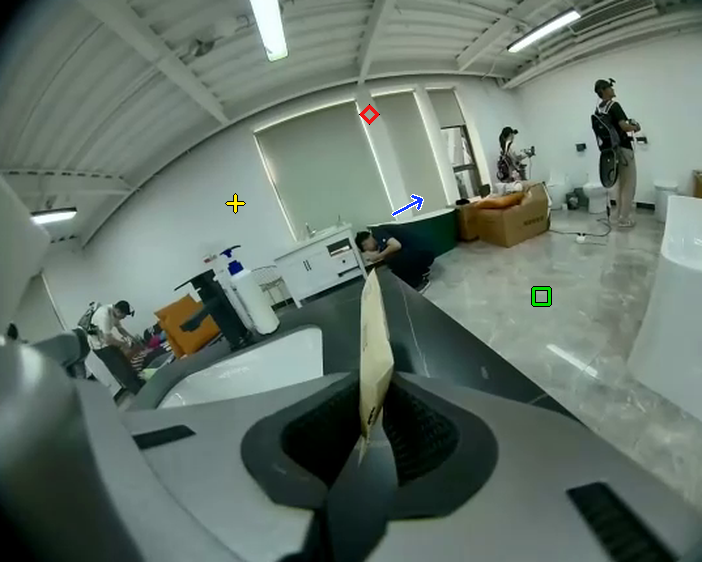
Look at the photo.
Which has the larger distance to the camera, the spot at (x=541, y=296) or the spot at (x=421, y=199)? spot at (x=421, y=199)
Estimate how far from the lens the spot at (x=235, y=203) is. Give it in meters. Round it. 2.6
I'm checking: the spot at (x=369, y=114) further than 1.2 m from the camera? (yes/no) Yes
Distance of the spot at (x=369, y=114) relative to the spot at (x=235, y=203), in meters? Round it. 2.4
